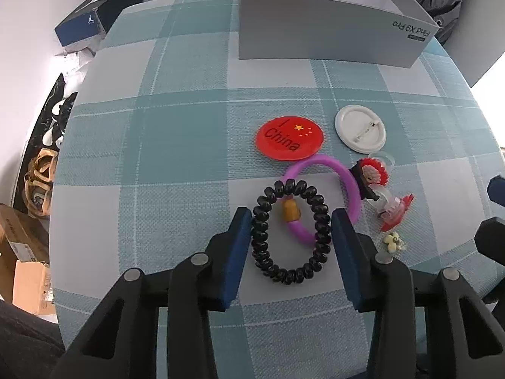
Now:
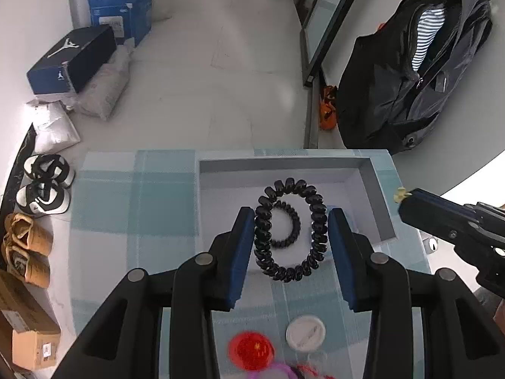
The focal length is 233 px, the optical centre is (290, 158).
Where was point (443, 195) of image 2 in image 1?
[481, 80]
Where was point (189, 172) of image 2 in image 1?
[228, 0]
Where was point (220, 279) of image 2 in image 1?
on the gripper
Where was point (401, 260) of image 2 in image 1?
[451, 91]
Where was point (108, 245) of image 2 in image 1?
[136, 50]
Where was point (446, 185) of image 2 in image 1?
[481, 69]
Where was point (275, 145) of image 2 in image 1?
hidden
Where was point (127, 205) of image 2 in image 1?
[163, 23]
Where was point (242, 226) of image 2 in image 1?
on the gripper
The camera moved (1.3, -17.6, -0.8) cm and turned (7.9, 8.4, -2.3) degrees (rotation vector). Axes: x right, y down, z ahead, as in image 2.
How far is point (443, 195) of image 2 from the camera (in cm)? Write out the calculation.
Match in image 1: (481, 80)
Lens distortion: too large to triangulate
Depth: about 42.3 cm
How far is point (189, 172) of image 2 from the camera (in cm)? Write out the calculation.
Match in image 1: (228, 0)
Lens distortion: too large to triangulate
Depth: about 24.4 cm
